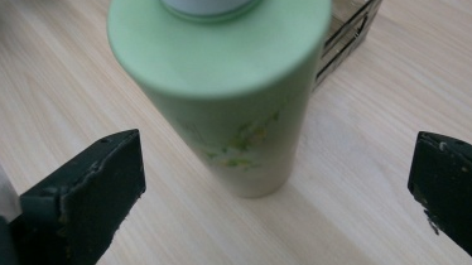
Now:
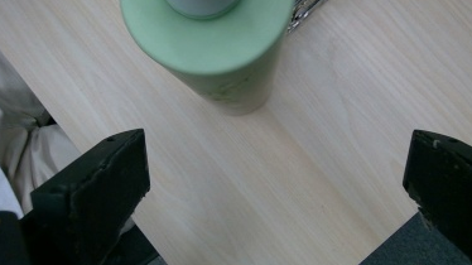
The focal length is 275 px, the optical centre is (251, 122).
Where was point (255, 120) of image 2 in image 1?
[278, 202]
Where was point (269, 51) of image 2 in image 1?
[307, 63]
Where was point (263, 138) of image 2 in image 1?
[290, 224]
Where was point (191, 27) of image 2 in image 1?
[197, 36]
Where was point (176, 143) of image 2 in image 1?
[181, 240]
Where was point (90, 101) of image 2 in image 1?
hidden
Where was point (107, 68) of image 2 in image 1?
hidden
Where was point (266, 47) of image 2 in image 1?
[304, 53]
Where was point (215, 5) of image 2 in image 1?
out of view
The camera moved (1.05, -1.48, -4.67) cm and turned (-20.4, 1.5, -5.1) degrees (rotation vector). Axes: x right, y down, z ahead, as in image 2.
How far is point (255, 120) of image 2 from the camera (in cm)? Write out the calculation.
Same point in image 1: (278, 202)
Lens distortion: small
With the camera's turn undone = (278, 202) rotated by (20.4, -1.5, 5.1) degrees = (267, 104)
Parallax in y = 104 - 120 = -16 px
Pixels from centre = 104 - 122 = -18 px
Depth = (focal length * move down - pixels from centre * move ahead) / parallax = (275 * (-1.48) - (-18) * (-4.67)) / (-16) = (-407 - 84.06) / (-16) = -491.06 / (-16) = 30.7 cm
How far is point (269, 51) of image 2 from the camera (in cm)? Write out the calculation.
Same point in image 1: (307, 63)
Lens distortion: small
With the camera's turn undone = (307, 63) rotated by (20.4, -1.5, 5.1) degrees = (318, -46)
Parallax in y = -46 - 51 = -97 px
Pixels from centre = -46 - 122 = -168 px
Depth = (focal length * move down - pixels from centre * move ahead) / parallax = (275 * (-1.48) - (-168) * (-4.67)) / (-97) = (-407 - 784.56) / (-97) = -1191.56 / (-97) = 12.3 cm
